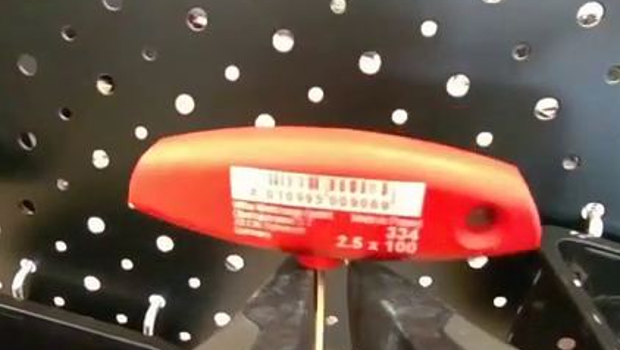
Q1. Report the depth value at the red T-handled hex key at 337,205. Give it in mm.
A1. 92mm

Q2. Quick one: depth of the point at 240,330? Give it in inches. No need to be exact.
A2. 3in

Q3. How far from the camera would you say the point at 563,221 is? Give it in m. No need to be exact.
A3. 0.15m

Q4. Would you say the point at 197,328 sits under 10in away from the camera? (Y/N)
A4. Y

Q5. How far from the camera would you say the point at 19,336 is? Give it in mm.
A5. 164mm

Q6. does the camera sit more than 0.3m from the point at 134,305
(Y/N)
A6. N

